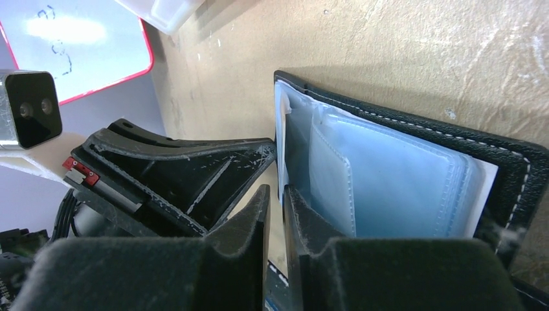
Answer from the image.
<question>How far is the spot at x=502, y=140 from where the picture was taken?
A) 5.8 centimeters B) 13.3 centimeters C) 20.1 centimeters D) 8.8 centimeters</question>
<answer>D) 8.8 centimeters</answer>
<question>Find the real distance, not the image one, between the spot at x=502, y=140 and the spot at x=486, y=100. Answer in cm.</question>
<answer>1.4 centimeters</answer>
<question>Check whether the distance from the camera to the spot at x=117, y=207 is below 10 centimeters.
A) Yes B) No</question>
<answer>B) No</answer>
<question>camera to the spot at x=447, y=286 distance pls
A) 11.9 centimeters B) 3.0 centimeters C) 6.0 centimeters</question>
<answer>B) 3.0 centimeters</answer>
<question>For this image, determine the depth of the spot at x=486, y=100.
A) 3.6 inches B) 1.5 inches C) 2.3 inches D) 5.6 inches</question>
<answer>A) 3.6 inches</answer>
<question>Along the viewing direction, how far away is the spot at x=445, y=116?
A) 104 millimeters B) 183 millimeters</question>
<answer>A) 104 millimeters</answer>
